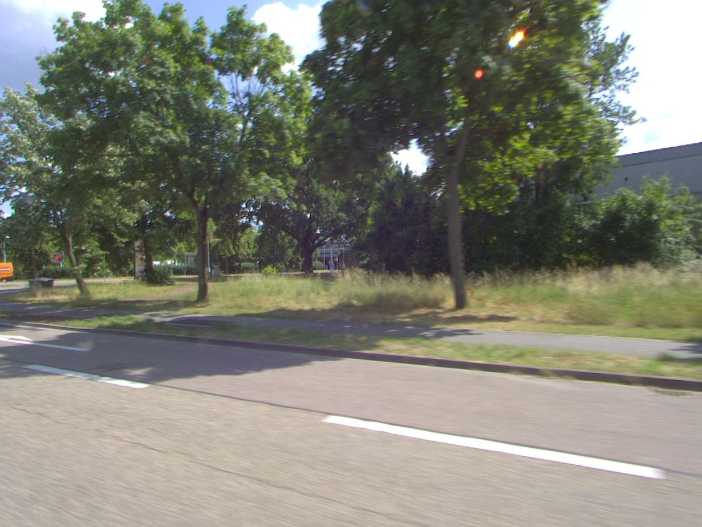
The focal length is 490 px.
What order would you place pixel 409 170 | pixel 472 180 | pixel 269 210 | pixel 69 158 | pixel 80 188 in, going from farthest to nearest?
1. pixel 269 210
2. pixel 409 170
3. pixel 80 188
4. pixel 69 158
5. pixel 472 180

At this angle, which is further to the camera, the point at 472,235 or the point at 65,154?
the point at 472,235

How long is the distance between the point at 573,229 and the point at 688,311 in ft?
55.6

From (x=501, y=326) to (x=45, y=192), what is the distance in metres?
20.8

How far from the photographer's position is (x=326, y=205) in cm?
4007

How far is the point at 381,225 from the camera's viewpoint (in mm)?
31011

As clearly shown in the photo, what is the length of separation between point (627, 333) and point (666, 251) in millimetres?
17694

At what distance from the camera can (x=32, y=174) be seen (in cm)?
1996

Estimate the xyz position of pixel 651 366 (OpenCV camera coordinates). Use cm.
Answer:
(436, 144, 729)

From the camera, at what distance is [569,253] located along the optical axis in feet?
90.6

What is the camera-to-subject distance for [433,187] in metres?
17.2

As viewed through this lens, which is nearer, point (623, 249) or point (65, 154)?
point (65, 154)

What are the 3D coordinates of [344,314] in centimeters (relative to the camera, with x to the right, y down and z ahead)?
(-20, 147, 1478)

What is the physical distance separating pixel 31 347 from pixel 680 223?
2763cm

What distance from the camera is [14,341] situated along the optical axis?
35.6 ft

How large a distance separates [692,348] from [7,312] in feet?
67.3

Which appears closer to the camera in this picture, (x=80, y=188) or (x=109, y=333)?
(x=109, y=333)

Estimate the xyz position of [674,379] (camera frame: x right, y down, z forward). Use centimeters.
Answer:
(433, 150, 675)

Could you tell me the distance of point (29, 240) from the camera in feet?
69.4

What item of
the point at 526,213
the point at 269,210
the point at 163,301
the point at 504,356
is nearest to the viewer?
the point at 504,356

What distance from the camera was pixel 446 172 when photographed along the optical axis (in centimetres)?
1424

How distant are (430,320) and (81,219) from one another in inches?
728

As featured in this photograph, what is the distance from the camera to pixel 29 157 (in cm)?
2146
